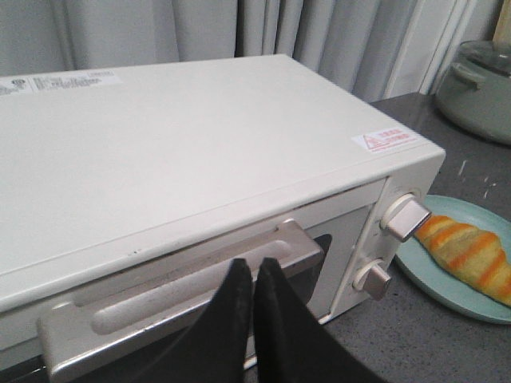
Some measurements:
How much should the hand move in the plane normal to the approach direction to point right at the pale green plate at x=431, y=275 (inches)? The sideways and vertical offset from the gripper's axis to the pale green plate at x=431, y=275 is 8.0 in right and 7.5 in down.
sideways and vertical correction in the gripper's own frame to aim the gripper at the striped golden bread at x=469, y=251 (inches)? It's 9.5 in right and 6.4 in down.
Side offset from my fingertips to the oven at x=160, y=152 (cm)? Approximately 5.5 cm left.
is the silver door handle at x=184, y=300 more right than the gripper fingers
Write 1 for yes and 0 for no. 0
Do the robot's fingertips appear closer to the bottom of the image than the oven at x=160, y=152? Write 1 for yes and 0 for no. 1.
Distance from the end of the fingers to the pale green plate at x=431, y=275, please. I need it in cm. It measures 39.5 cm.
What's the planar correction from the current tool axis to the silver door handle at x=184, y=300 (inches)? It's 1.2 in left and 1.6 in down in the gripper's frame.
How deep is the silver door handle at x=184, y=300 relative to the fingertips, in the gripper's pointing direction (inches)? That'd be 1.9 in.
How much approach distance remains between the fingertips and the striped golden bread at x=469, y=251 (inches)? It's 11.2 in.
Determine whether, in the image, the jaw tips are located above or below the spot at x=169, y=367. In the image, the jaw tips are above the spot at x=169, y=367.
